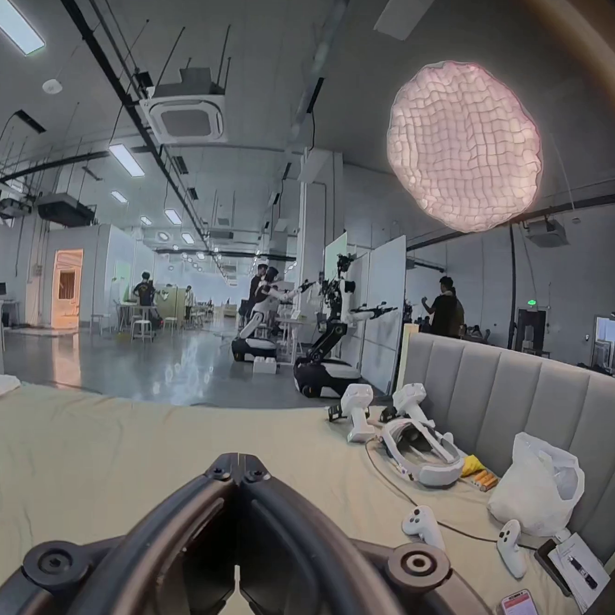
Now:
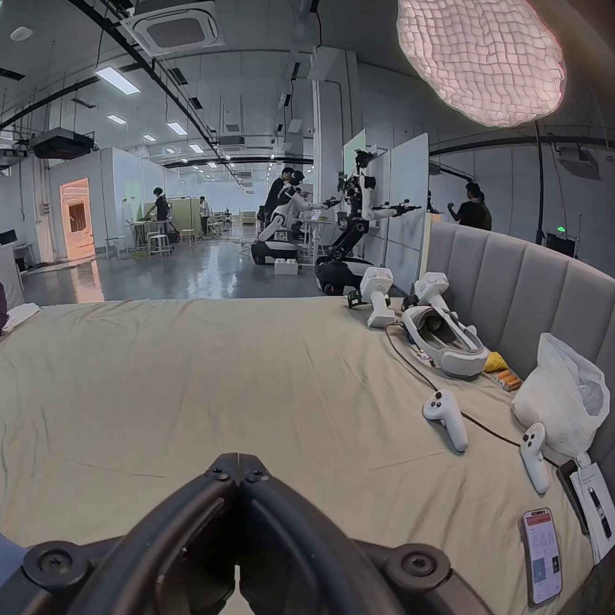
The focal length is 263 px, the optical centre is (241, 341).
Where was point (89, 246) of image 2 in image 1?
[73, 317]
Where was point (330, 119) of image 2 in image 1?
[314, 219]
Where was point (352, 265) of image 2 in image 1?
[330, 367]
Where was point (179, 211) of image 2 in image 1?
[165, 299]
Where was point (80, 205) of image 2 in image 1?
[72, 274]
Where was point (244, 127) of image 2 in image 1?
[234, 221]
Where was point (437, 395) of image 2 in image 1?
[416, 512]
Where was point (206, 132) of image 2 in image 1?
[198, 223]
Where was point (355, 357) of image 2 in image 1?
[336, 477]
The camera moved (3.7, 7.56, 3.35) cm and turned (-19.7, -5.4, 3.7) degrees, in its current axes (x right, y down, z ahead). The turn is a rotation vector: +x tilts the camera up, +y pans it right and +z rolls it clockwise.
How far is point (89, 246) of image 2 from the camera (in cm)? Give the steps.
Same point in image 1: (73, 317)
Lens distortion: too large to triangulate
Estimated depth ≈ 626.1 cm
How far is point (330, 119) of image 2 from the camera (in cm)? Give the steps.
Same point in image 1: (314, 219)
Lens distortion: too large to triangulate
Estimated depth ≈ 414.2 cm
